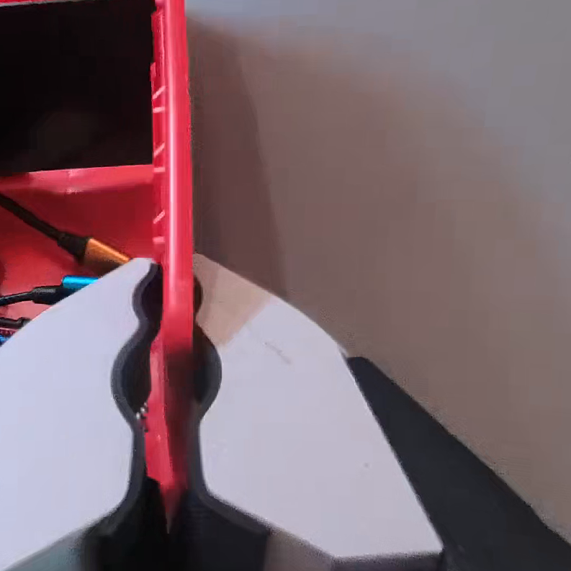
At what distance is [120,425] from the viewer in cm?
7.8

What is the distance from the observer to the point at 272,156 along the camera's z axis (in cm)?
26.0

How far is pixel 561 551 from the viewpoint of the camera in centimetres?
7.3

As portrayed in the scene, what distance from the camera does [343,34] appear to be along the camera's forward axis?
311 millimetres

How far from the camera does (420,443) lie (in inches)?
3.30

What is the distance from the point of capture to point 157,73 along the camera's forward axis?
0.194 metres
